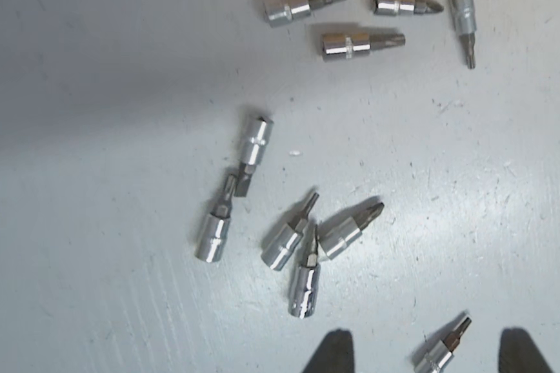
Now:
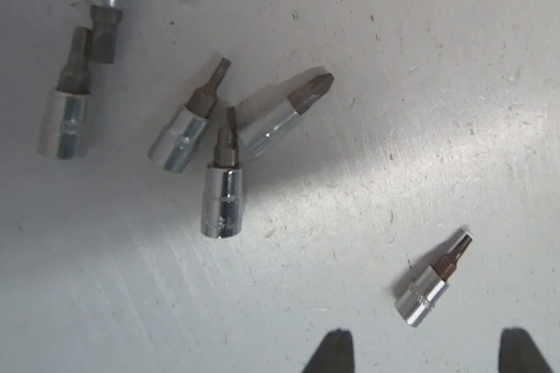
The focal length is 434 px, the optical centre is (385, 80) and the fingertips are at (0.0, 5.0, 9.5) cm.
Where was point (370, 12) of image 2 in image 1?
[409, 160]
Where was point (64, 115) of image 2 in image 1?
[215, 233]
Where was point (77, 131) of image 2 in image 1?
[219, 243]
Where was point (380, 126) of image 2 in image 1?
[411, 236]
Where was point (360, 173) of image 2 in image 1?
[395, 270]
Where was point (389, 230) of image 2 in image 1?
[412, 312]
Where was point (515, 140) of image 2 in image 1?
[504, 246]
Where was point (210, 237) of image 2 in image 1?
[295, 317]
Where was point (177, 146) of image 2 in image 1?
[280, 252]
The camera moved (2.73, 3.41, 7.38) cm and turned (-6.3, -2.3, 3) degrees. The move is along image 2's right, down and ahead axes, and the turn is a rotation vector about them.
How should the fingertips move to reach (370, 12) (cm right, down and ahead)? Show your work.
Same point in image 1: (409, 160)
Lens distortion: small, but non-square pixels can throw off triangulation
Depth ~ 14.6 cm
Right of the camera ~ -0.5 cm
Down from the camera ~ -2.1 cm
From the fingertips = (right, down, depth) - fingertips = (-0.5, -2.1, 14.6) - (0.0, 5.0, 9.5) = (-0.5, -7.1, 5.1) cm
Between the fingers? no
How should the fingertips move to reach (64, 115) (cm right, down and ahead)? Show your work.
Same point in image 1: (215, 233)
Lens distortion: small
Without the rotation = (215, 233) rotated by (6.3, 2.3, -3) degrees = (247, 187)
Parallax in x = 247 - 64 = 183 px
Pixels from centre = 247 - 385 = -138 px
Depth = (focal length * move right - pixels from centre * move ahead) / parallax = (434 * 2.73 - (-138) * 7.38) / 183 = (1184.82 - (-1018.44)) / 183 = 2203.26 / 183 = 12.0 cm
Right of the camera = (x - centre x) * depth / focal length = (64 - 385) * 12.0 / 434 = -8.9 cm
Down from the camera = (y - centre y) * depth / focal length = (115 - 80) * 12.0 / 434 = 1.0 cm
From the fingertips = (right, down, depth) - fingertips = (-8.9, 1.0, 12.0) - (0.0, 5.0, 9.5) = (-8.9, -4.0, 2.5) cm
Between the fingers? no
